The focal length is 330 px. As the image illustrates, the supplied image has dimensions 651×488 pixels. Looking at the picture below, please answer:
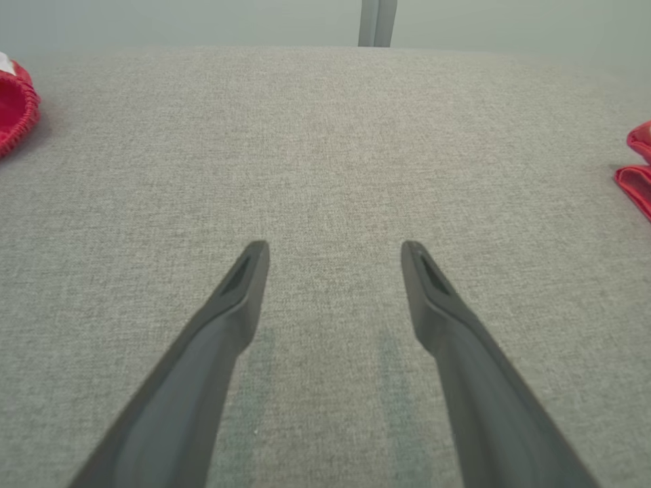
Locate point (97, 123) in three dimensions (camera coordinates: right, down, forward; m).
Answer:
(-0.153, -0.081, 0.214)

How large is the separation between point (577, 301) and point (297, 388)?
0.425 ft

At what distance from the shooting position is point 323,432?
11.5cm

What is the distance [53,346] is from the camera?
12.4 cm

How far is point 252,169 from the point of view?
189 millimetres

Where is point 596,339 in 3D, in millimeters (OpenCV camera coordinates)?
(115, 41, 138)

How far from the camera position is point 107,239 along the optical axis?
6.06 inches

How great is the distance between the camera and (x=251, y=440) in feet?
0.369

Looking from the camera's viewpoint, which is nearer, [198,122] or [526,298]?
[526,298]

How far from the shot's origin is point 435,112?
0.782 ft

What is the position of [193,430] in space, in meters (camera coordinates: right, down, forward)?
(-0.025, 0.035, 0.061)

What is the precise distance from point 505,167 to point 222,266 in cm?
17.5

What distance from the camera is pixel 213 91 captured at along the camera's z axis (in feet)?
0.813

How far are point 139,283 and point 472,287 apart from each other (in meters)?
0.147

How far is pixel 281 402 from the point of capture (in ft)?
0.391

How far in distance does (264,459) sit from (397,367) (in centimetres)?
5.6

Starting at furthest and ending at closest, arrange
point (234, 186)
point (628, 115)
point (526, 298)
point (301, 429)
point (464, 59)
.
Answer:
point (464, 59) > point (628, 115) > point (234, 186) > point (526, 298) > point (301, 429)

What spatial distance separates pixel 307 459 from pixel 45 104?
292 mm

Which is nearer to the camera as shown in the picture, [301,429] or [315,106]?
[301,429]

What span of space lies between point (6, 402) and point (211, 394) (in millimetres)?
103

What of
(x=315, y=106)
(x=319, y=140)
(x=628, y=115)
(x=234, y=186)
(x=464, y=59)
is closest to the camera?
(x=234, y=186)

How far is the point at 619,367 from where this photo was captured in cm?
13.2

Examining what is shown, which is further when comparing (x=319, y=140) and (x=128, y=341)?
(x=319, y=140)
